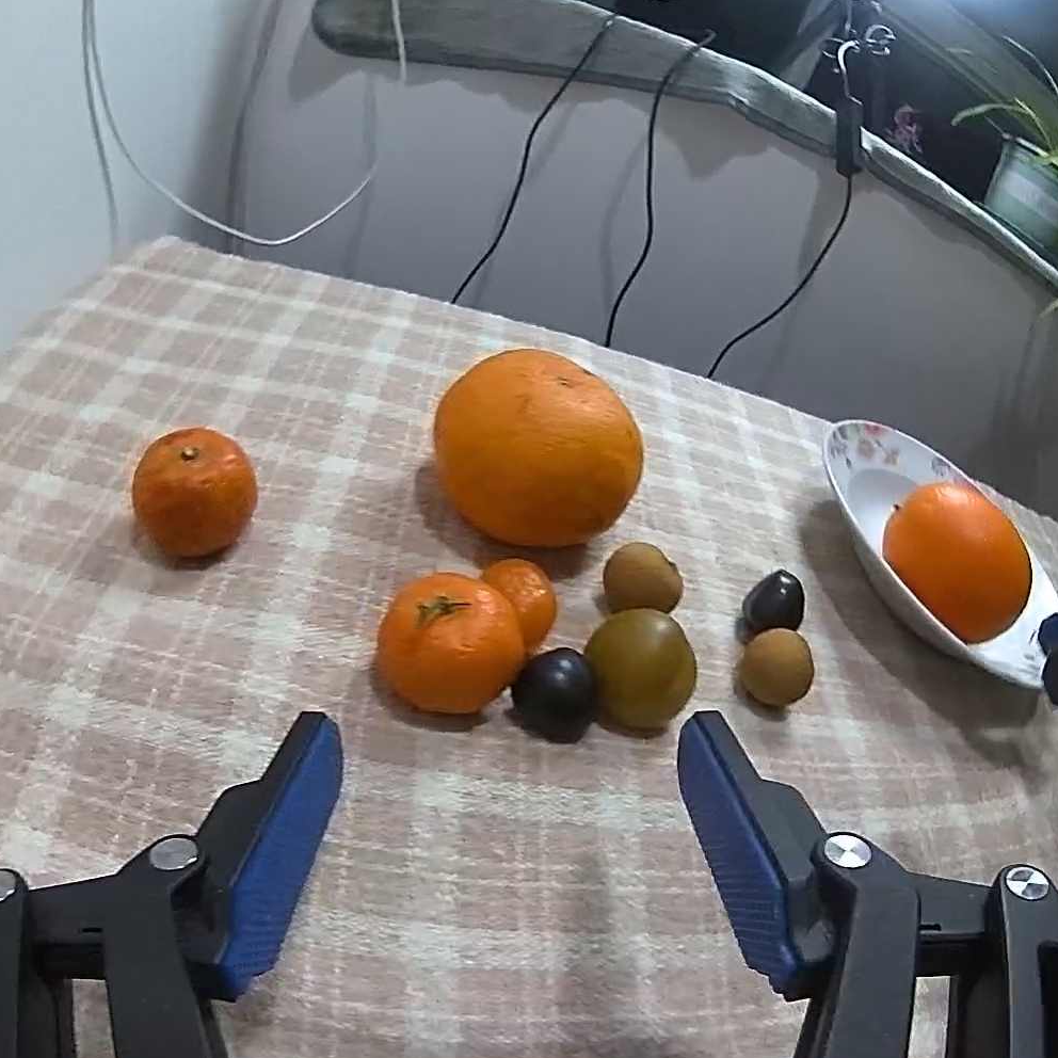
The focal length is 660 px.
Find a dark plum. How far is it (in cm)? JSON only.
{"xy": [555, 694], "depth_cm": 17.1}
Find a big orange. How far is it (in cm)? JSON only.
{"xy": [538, 446], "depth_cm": 19.4}
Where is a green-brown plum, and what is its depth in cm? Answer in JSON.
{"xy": [639, 669], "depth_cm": 17.6}
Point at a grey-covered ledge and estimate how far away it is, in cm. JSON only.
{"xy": [524, 25], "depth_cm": 35.5}
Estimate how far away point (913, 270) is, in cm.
47.9
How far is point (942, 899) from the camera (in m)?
0.062
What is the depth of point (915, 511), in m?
0.242
